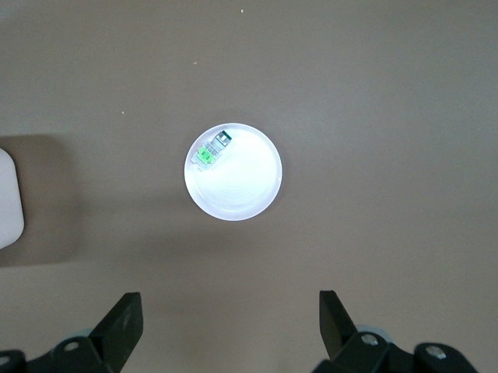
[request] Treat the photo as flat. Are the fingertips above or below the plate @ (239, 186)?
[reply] below
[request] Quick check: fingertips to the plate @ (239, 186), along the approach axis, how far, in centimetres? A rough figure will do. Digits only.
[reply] 43
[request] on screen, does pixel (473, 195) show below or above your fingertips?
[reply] above
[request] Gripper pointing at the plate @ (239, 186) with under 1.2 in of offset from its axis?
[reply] yep
